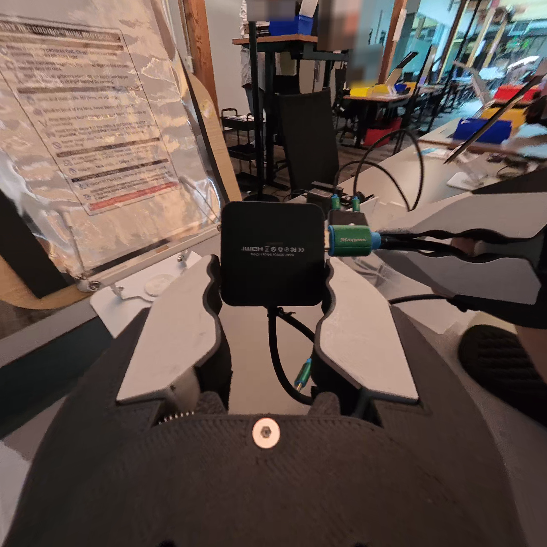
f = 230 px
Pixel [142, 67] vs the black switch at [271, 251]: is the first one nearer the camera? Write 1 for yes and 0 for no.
0
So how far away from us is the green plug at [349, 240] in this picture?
14.3 centimeters.
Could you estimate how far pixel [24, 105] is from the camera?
22.8 centimeters.
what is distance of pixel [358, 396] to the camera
6.3 centimeters.
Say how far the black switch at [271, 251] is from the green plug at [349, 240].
5.0 centimeters.
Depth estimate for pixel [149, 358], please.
6.9 centimeters.
